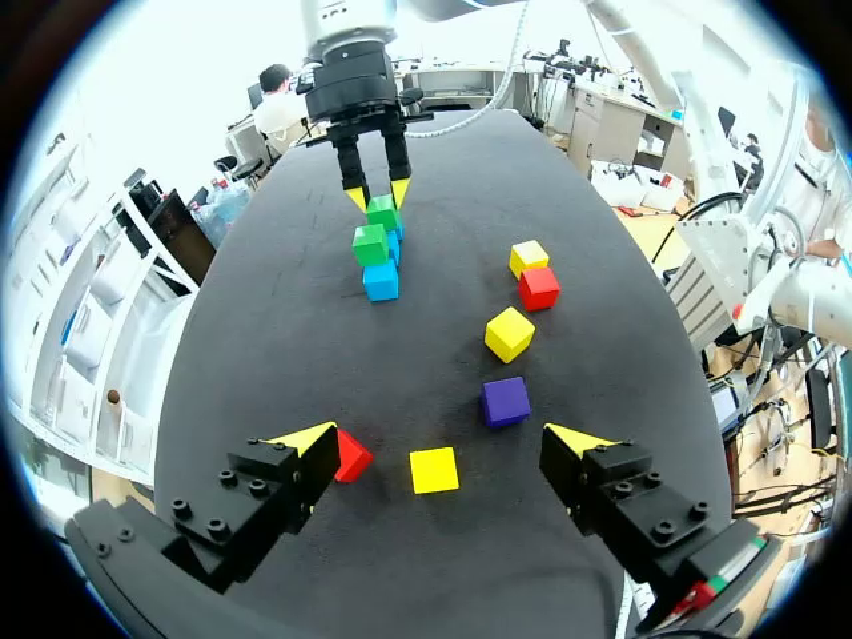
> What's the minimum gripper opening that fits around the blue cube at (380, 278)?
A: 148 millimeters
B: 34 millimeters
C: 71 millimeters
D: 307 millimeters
B
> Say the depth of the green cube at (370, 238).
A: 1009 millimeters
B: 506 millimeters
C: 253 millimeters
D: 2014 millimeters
C
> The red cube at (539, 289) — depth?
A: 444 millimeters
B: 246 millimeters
B
